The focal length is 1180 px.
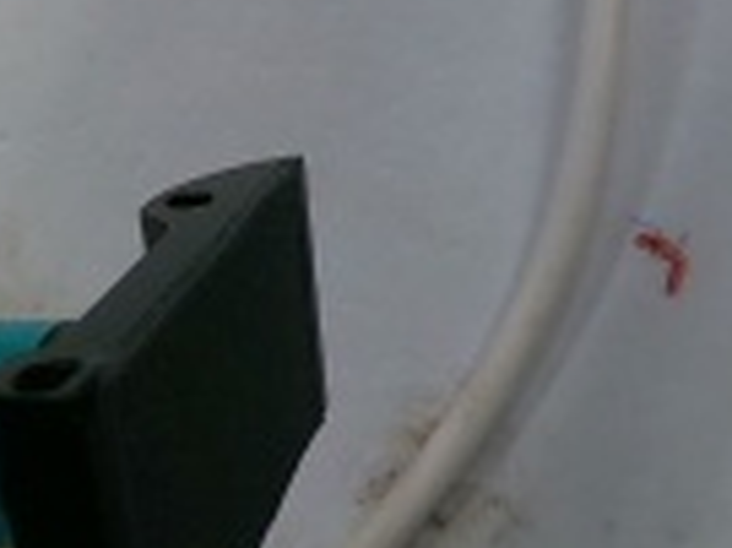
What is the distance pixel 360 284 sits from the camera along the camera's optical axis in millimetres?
196

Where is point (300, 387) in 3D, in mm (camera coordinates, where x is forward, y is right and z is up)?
(113, -5, -10)

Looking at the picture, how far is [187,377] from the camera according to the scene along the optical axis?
3.42 inches

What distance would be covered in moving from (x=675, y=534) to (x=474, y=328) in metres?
0.05

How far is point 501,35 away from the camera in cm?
18.8

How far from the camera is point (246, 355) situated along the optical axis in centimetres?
9.7

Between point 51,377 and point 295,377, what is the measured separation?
0.108ft

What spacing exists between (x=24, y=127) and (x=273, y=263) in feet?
0.37

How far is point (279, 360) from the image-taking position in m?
0.10

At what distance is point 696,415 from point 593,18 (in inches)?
2.60

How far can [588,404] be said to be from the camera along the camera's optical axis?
19.0cm

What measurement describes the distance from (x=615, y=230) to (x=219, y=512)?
0.11m

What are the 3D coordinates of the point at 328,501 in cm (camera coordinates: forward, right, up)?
(20.0, -0.5, -3.7)

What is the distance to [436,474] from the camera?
0.631 ft

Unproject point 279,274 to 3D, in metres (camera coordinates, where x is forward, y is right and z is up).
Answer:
(0.106, -0.007, 0.000)

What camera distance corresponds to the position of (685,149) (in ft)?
0.60

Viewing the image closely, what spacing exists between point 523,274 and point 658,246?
0.073ft

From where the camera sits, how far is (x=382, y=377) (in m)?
0.20
